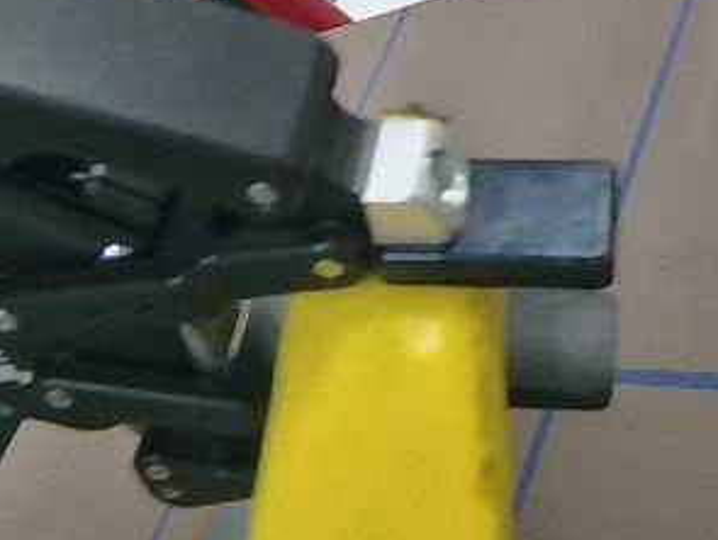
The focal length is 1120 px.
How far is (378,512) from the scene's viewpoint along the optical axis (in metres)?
0.237

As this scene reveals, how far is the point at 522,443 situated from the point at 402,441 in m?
0.488

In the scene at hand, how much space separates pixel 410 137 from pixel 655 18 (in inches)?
25.26

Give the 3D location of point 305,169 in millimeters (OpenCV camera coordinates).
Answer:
(-10, -19, 214)

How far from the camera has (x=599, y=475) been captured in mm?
650

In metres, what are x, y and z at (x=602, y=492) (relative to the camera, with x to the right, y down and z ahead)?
(0.138, 0.127, 0.642)

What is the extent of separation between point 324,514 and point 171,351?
0.169 ft

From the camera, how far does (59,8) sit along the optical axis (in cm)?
22.1

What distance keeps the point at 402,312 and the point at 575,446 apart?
459 millimetres

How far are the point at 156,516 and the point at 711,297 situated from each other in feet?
1.772

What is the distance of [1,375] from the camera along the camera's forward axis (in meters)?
0.272

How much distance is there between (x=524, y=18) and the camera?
3.112 ft

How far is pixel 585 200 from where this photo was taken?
0.763 feet

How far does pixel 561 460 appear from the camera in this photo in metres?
0.677

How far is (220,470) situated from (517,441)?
1.465ft

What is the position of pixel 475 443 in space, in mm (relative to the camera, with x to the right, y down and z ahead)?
(24, 36, 236)

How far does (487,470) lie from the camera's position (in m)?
0.236

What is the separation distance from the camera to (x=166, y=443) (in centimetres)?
29.3
